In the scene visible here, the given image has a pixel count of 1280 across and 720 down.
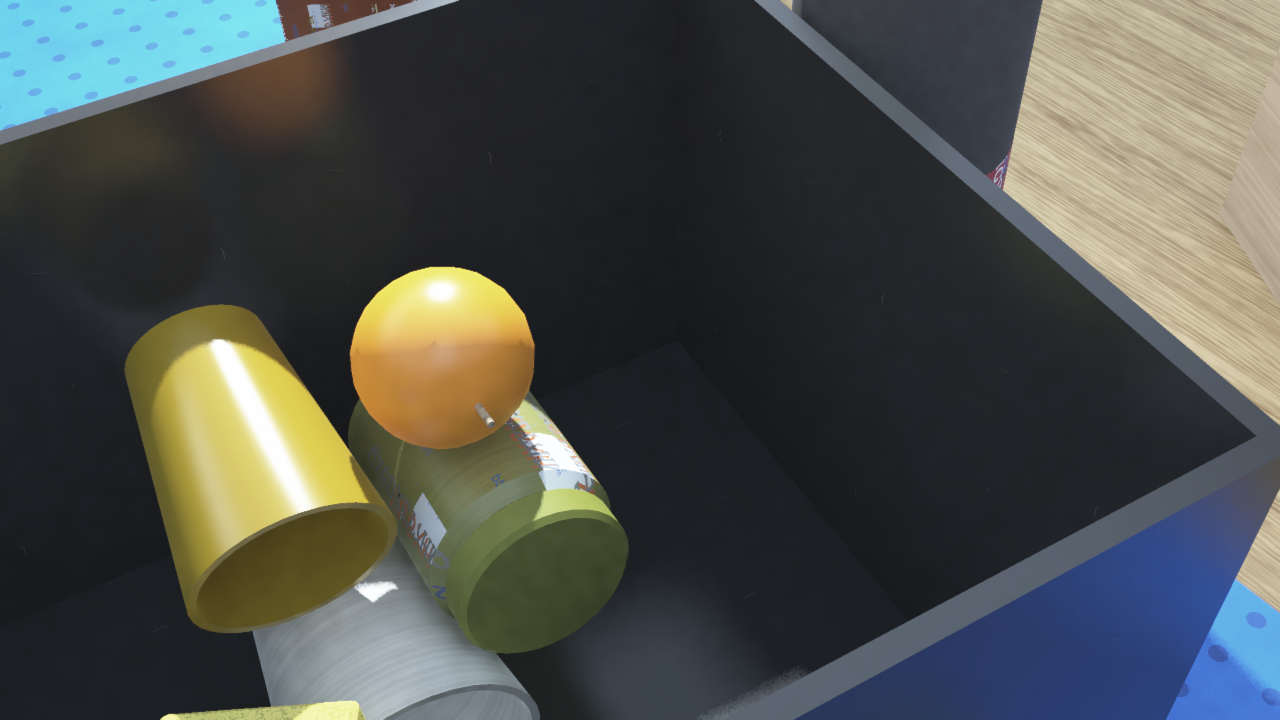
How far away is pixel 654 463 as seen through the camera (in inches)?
24.80

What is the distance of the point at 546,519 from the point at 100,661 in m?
0.225

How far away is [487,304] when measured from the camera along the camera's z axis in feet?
1.481

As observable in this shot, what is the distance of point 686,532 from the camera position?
1.980 ft

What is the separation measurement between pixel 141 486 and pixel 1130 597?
1.267ft

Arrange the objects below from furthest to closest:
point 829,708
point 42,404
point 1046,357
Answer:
1. point 42,404
2. point 1046,357
3. point 829,708

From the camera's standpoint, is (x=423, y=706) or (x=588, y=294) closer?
(x=423, y=706)

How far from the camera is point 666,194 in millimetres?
613

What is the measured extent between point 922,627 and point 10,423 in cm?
35.6

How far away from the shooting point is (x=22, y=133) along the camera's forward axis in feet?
1.472

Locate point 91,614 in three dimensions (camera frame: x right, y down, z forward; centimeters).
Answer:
(-22.5, 10.5, 58.1)

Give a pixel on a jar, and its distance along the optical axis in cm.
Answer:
(500, 527), 45.9 cm

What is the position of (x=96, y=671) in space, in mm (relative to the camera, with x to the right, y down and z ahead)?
(-216, 124, 563)

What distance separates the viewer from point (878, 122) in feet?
1.481

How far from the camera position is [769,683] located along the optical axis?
0.552 m

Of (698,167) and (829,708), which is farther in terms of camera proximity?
(698,167)

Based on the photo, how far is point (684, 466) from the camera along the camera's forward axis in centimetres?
62.8

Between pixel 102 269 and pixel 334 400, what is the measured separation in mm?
125
